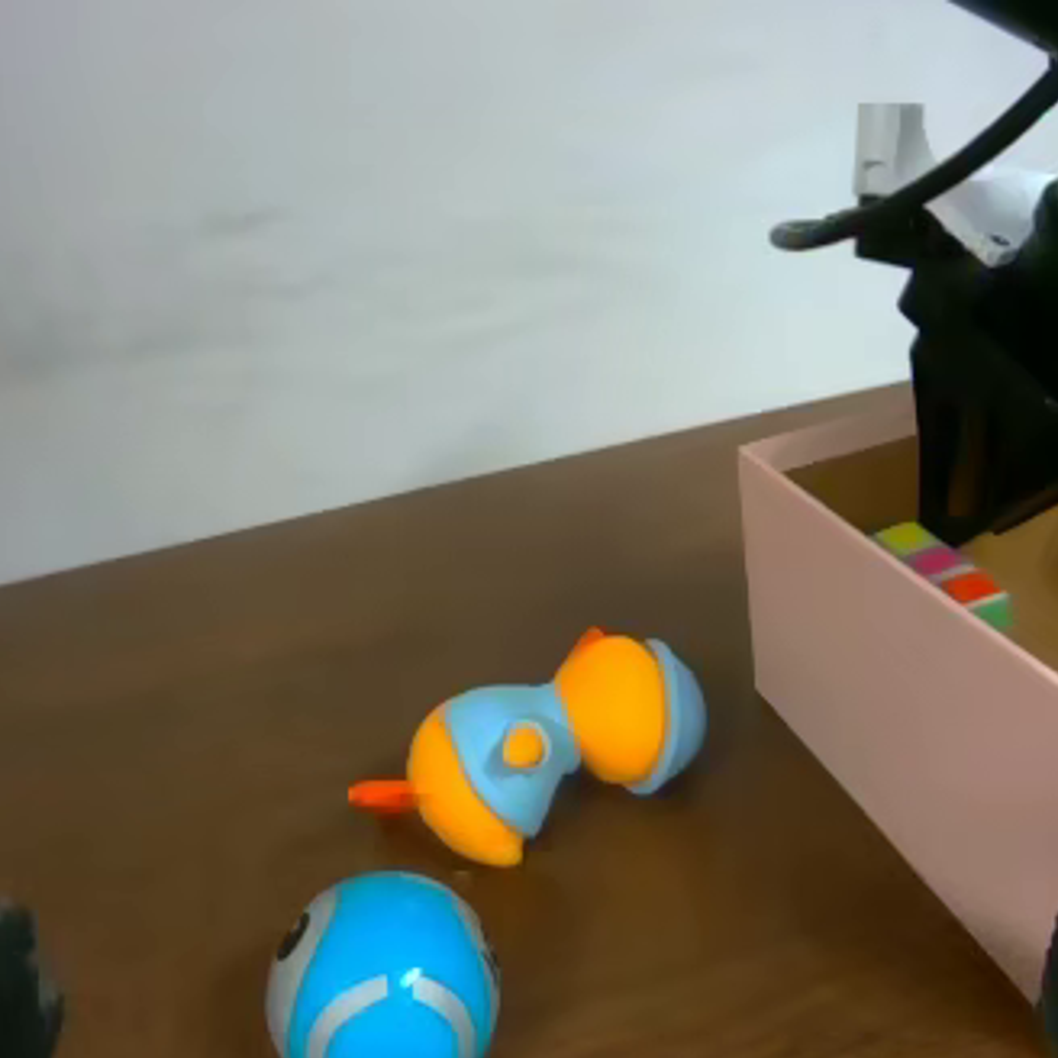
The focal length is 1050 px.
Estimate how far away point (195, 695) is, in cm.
47.5
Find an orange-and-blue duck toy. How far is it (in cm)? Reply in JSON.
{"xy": [608, 724], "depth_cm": 34.7}
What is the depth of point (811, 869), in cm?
32.7
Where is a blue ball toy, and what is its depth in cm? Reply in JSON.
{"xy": [385, 969], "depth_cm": 25.1}
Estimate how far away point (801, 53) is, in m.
0.558
